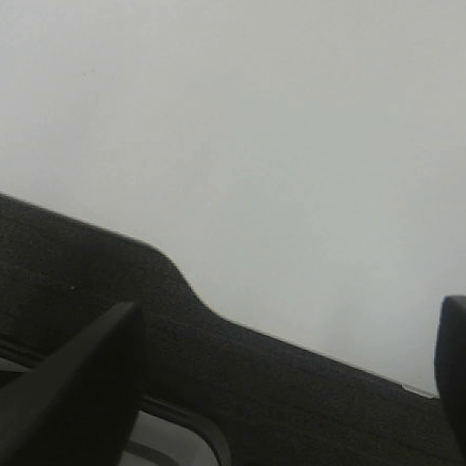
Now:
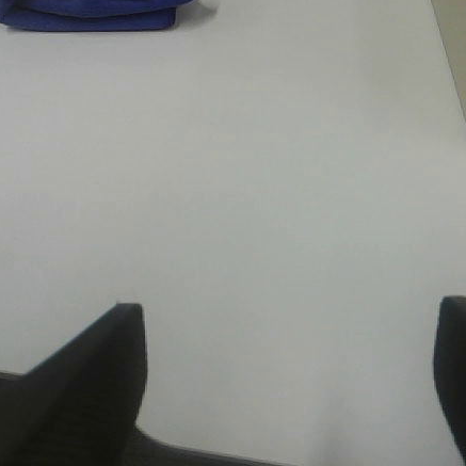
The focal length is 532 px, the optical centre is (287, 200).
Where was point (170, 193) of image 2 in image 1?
[245, 40]
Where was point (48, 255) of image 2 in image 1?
[107, 94]
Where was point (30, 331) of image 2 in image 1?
[85, 176]
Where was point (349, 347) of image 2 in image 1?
[421, 254]
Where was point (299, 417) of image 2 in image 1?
[353, 317]
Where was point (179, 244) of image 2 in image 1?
[250, 105]
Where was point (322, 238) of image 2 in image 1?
[415, 123]
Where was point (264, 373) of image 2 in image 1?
[324, 265]
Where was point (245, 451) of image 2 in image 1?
[293, 339]
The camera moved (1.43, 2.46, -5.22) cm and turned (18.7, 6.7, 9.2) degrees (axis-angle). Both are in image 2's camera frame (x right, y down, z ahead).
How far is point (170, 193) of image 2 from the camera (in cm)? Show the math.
Match in image 1: (245, 40)
Lens distortion: small
Without the rotation = (245, 40) rotated by (-18.7, -6.7, -9.2) degrees = (173, 230)
Disparity in y = 230 − 193 = 37 px
Pixels from centre = 230 − 200 = 30 px
Depth = (focal length × move down − pixels from centre × move ahead) ÷ disparity = (532 × 2.46 − 30 × (-5.22)) ÷ 37 = (1308.72 − (-156.6)) ÷ 37 = 1465.32 ÷ 37 = 39.6 cm
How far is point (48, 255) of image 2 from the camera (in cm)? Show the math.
Match in image 1: (107, 94)
Lens distortion: small
Without the rotation = (107, 94) rotated by (-18.7, -6.7, -9.2) degrees = (34, 305)
Disparity in y = 305 − 255 = 50 px
Pixels from centre = 305 − 200 = 105 px
Depth = (focal length × move down − pixels from centre × move ahead) ÷ disparity = (532 × 2.46 − 105 × (-5.22)) ÷ 50 = (1308.72 − (-548.1)) ÷ 50 = 1856.82 ÷ 50 = 37.1 cm
